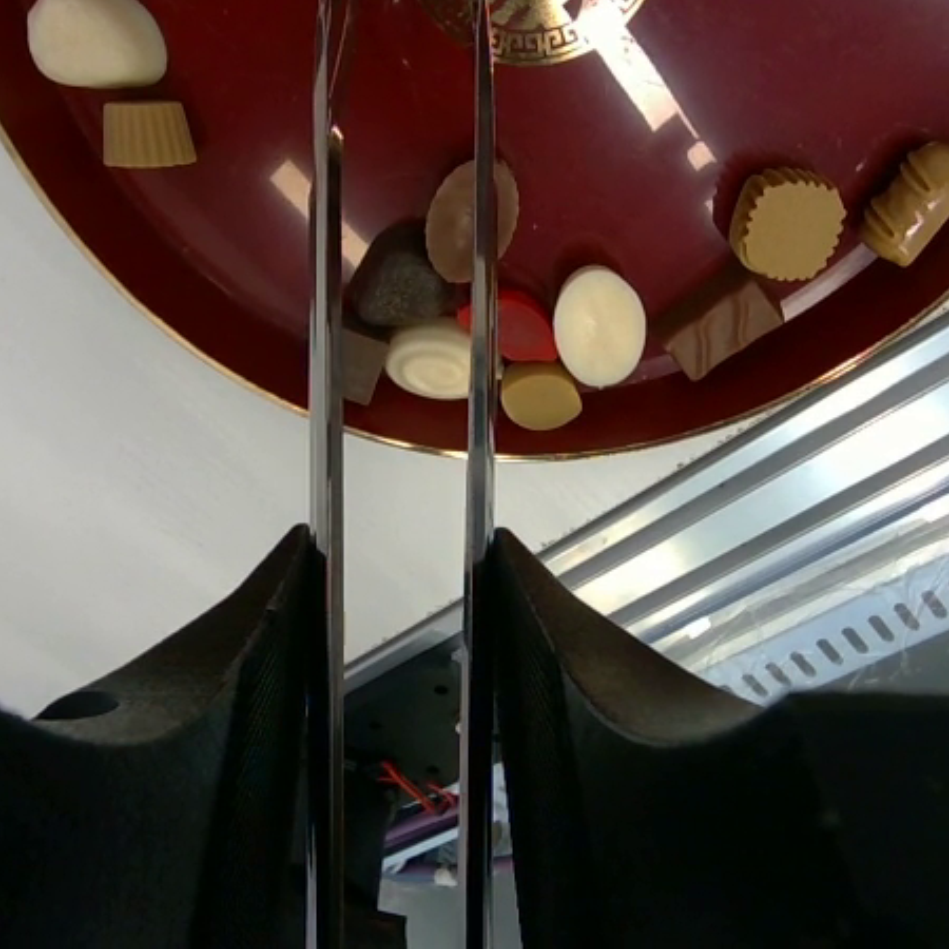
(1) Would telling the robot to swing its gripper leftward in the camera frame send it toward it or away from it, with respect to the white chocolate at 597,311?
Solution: Away from it
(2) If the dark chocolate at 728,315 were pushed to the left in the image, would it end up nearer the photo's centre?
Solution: Yes
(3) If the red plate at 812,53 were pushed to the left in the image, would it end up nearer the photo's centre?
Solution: Yes
